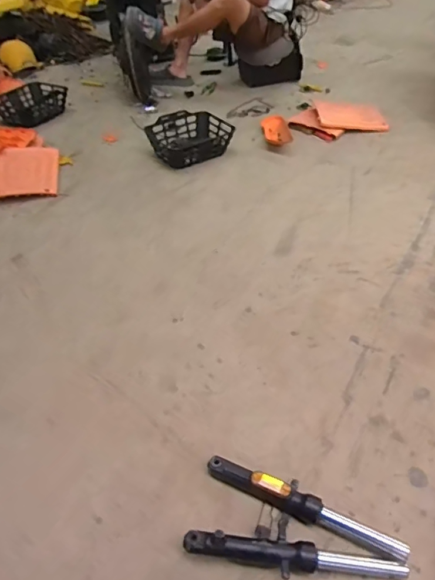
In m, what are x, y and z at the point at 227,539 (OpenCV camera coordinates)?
(0.016, 0.396, 0.703)

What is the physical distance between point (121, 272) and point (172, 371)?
363 millimetres

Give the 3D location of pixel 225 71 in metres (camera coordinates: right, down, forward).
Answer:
(0.045, -1.211, 2.345)

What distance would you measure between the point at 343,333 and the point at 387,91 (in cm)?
175.2

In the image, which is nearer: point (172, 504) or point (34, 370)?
point (172, 504)

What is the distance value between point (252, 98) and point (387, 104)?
69.0 centimetres

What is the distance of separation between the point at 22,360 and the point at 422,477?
2.963 feet

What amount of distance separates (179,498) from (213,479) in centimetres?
7.0

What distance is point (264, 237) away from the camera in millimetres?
1350

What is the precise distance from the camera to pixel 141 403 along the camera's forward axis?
917 mm

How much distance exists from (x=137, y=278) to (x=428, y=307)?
785 millimetres

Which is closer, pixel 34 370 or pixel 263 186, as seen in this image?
pixel 34 370

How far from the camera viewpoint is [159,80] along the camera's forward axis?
230.1 cm

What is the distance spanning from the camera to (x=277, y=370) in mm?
994

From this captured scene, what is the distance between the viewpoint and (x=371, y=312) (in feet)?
3.676

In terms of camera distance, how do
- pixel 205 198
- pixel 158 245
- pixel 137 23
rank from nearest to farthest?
pixel 158 245 → pixel 205 198 → pixel 137 23

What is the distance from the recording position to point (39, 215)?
1418mm

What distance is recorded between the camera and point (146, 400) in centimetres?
92.6

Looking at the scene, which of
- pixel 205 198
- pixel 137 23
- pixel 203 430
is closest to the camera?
pixel 203 430

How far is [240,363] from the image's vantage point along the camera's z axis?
101.2 cm

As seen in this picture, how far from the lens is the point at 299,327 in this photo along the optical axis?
1.087 m

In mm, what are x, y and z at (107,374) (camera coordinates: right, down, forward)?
(-263, 202, 1044)

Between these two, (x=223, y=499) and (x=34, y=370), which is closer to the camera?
(x=223, y=499)
